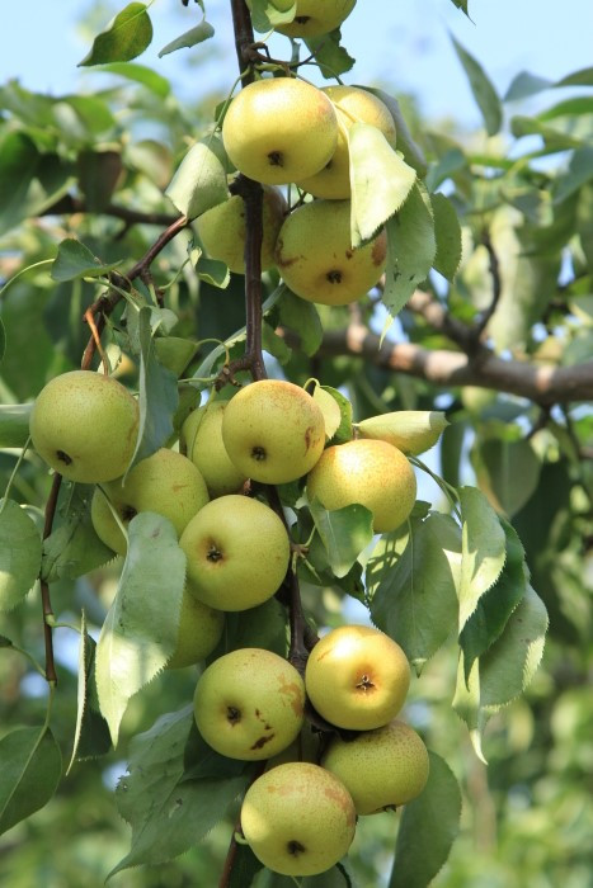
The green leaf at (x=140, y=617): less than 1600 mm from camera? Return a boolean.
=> true
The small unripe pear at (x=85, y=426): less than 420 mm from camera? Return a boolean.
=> false
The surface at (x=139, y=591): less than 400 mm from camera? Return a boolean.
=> false
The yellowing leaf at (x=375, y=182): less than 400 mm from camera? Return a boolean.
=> false
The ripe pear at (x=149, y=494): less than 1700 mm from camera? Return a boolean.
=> true
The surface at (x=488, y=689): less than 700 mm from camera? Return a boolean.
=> false
